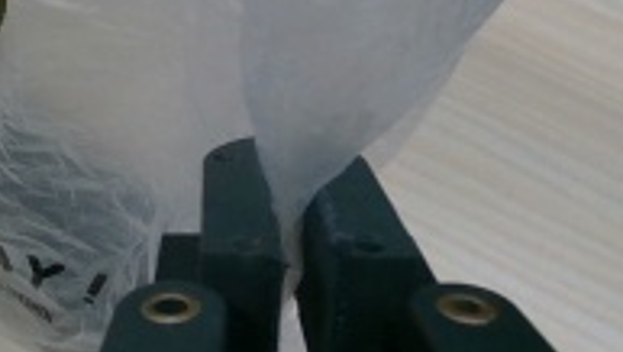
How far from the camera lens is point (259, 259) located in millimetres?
79

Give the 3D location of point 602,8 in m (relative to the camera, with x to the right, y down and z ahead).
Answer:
(0.150, -0.088, 0.387)

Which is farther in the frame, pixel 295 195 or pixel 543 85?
pixel 543 85

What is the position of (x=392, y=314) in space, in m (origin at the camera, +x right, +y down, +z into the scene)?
(0.009, 0.015, 0.079)

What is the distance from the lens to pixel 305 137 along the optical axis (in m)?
0.10

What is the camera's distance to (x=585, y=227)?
0.31 metres

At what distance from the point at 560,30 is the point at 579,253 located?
0.13 m

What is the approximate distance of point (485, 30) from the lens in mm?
368

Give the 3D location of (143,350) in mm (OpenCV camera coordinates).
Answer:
(-16, 16, 64)

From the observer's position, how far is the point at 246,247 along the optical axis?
0.08 metres

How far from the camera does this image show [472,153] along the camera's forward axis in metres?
0.33

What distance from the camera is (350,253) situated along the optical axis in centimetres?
7.8

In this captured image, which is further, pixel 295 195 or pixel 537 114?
pixel 537 114

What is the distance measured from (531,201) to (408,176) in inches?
2.06

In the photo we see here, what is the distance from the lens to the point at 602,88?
355 millimetres

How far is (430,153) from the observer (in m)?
0.32

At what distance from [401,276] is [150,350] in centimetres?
2.9

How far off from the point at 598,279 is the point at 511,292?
0.121 ft

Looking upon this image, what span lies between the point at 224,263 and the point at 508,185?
257 millimetres

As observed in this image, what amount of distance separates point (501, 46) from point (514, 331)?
1.023ft
